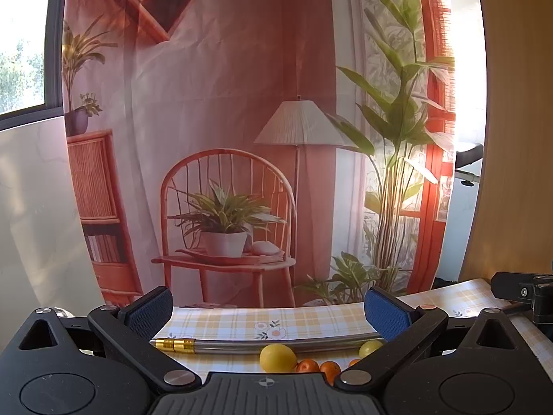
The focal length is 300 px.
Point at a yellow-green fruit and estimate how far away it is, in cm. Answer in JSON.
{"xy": [276, 358], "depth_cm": 45.2}
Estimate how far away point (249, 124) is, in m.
0.778
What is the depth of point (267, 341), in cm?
51.6
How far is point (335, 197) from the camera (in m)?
0.847
